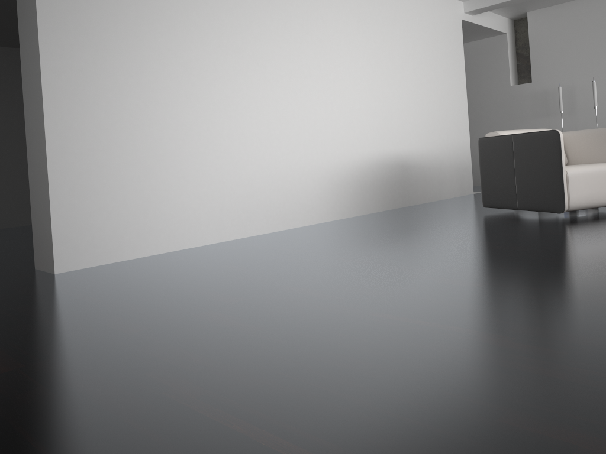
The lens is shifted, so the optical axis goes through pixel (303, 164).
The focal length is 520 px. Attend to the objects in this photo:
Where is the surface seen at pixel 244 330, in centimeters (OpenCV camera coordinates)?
(-19, 55, 172)

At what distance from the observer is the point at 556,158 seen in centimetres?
378

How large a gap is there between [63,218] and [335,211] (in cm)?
243

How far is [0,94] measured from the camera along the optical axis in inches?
255

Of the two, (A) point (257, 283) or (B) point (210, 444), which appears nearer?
(B) point (210, 444)

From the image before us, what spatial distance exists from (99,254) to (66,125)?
81cm

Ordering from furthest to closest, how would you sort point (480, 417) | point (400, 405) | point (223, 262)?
point (223, 262), point (400, 405), point (480, 417)

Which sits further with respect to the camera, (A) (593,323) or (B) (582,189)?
(B) (582,189)

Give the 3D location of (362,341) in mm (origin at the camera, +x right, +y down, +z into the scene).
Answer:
(175, 524, 1536)

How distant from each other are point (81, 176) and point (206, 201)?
3.04ft

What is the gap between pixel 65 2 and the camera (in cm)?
313

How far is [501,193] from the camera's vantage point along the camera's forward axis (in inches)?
170

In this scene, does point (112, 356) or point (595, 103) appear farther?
point (595, 103)

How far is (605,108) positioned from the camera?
6874 millimetres

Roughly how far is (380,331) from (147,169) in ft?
7.53

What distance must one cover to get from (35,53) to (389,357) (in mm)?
2719

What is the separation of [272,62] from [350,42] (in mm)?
1093

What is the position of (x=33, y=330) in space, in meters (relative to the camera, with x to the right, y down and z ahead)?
(-0.98, 0.60, 1.89)

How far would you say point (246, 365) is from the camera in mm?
1418

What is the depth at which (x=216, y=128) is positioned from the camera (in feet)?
12.7

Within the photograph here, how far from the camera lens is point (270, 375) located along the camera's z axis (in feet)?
4.38

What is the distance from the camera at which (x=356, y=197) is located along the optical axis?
5018 mm

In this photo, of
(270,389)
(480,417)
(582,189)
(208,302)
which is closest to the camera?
(480,417)
